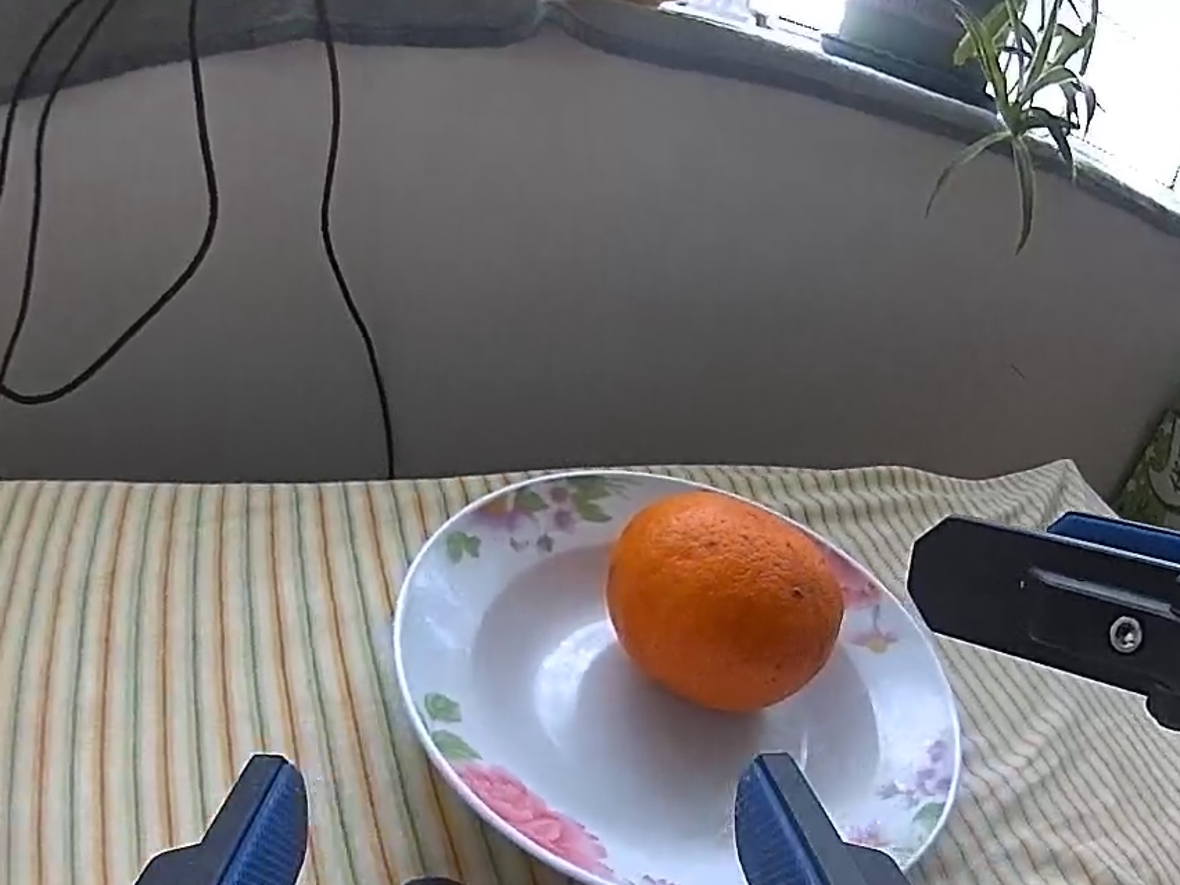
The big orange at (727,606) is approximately 3 in in width.
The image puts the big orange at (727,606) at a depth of 9 in.
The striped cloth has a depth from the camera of 9 in.
